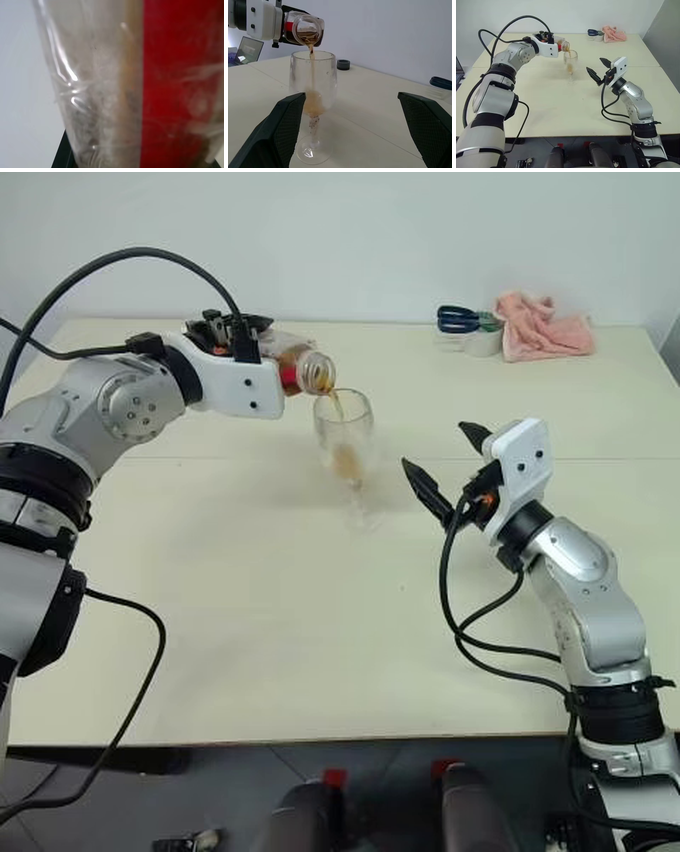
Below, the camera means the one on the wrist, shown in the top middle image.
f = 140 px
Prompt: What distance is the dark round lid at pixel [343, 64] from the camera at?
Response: 65.2 cm

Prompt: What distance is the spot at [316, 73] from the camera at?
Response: 16.9 cm

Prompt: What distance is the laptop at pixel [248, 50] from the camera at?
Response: 94.1 cm

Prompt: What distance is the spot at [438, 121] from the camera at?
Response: 6.3 cm

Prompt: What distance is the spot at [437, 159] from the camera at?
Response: 6.4 cm

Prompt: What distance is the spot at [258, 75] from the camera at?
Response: 53.6 cm

